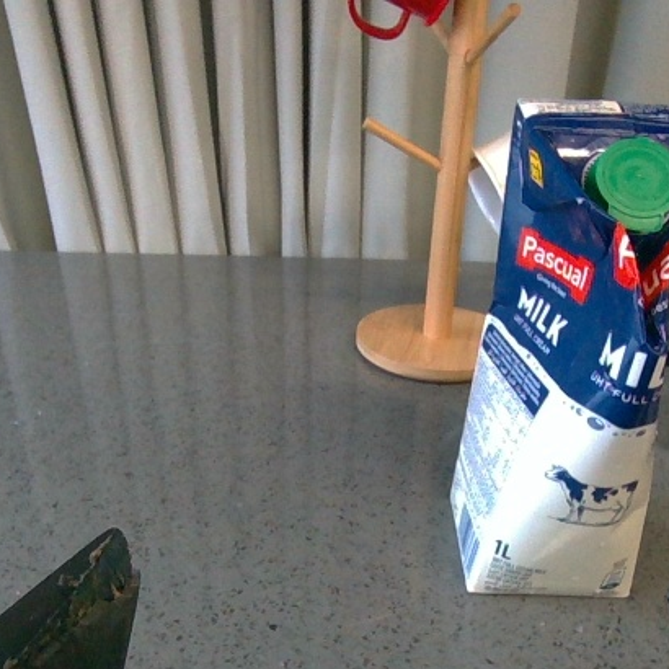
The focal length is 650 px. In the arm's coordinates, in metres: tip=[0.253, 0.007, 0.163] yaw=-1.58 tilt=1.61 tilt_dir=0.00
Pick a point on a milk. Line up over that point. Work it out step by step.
Milk: pixel (571, 376)
Where the gripper would land: below the picture
Offset right in the picture ≈ 0.077 m
Offset up in the picture ≈ 0.133 m
Picture right, in the arm's axes = (cos(yaw), sin(yaw)) = (cos(-1.58), sin(-1.58)) = (-0.009, -1.000)
Picture up, in the arm's axes = (-sin(yaw), cos(yaw)) = (1.000, -0.009)
Move = offset right × picture right + offset up × picture up = 0.077 × (-0.009, -1.000) + 0.133 × (1.000, -0.009) = (0.132, -0.078) m
New position = tip + move = (0.253, 0.007) + (0.132, -0.078) = (0.385, -0.071) m
Distance to move = √(0.132² + (-0.078)²) = 0.153 m
Lined up before the move (within 0.02 m)? 0.153 ≥ 0.02, so no
